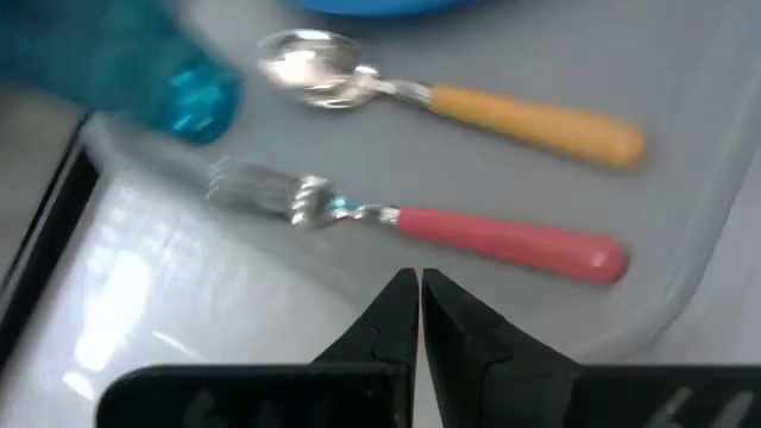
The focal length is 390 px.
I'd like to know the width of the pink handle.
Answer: 0.7 inches wide.
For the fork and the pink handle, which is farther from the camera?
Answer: That's the fork.
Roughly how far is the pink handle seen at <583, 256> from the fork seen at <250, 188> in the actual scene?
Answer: The distance is about 7.1 inches.
